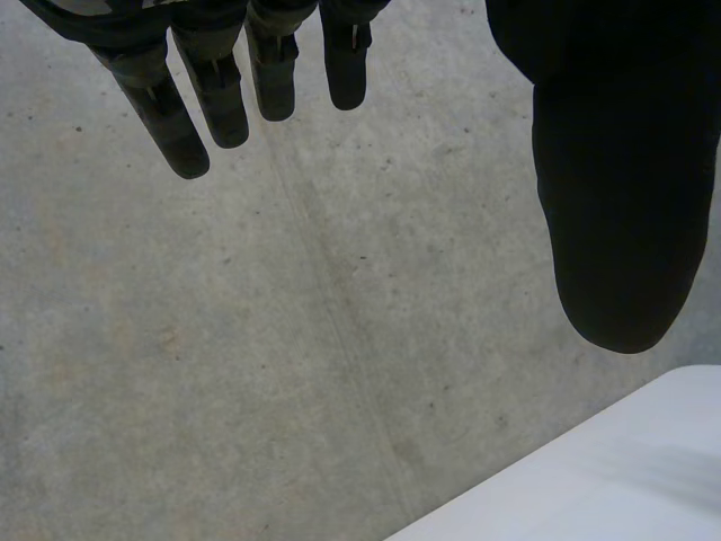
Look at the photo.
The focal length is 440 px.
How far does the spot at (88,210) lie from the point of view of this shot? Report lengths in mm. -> 636 millimetres
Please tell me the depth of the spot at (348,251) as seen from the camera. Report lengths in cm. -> 74.3 centimetres
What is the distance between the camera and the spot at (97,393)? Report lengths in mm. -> 603 millimetres
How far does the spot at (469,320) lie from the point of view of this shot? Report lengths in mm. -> 788 millimetres
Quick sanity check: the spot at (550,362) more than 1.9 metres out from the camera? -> no
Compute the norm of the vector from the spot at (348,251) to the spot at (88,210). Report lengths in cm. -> 39.3 centimetres
